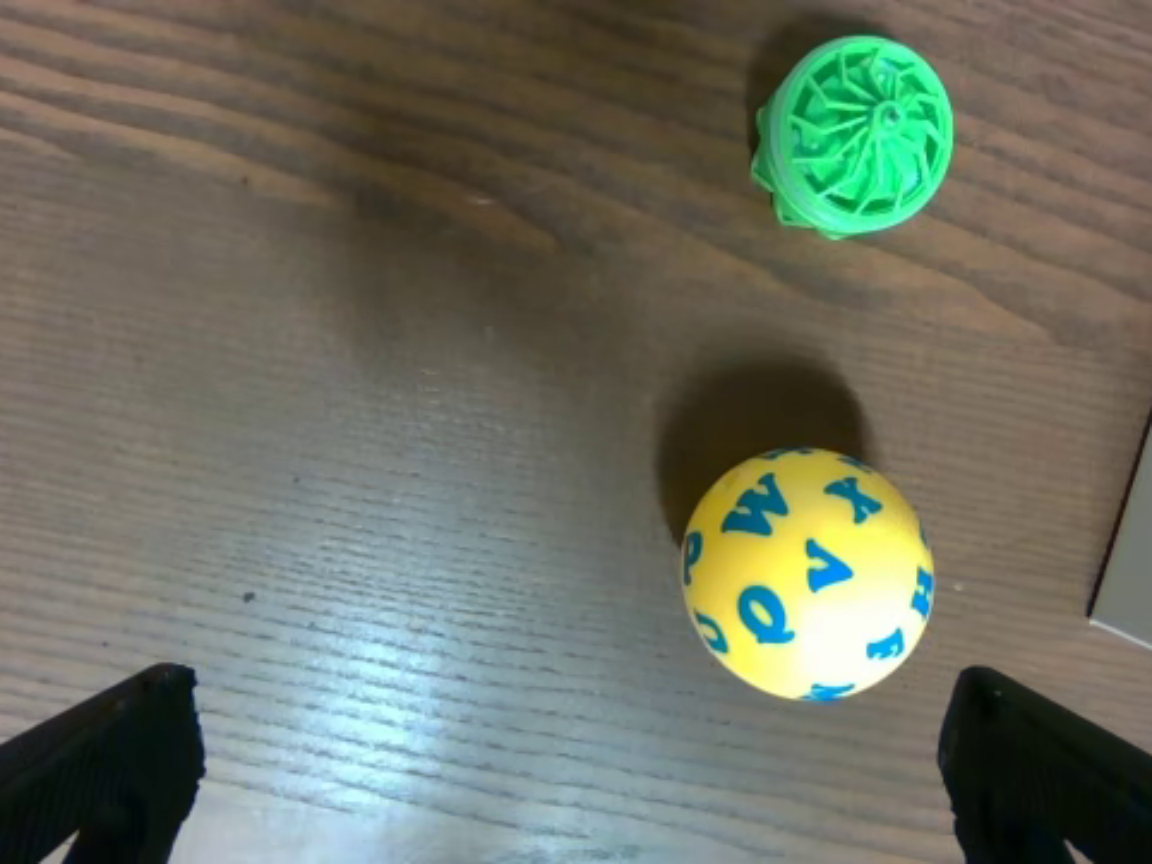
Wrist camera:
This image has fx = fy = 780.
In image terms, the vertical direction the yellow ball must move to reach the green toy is up.
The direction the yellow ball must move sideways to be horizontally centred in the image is left.
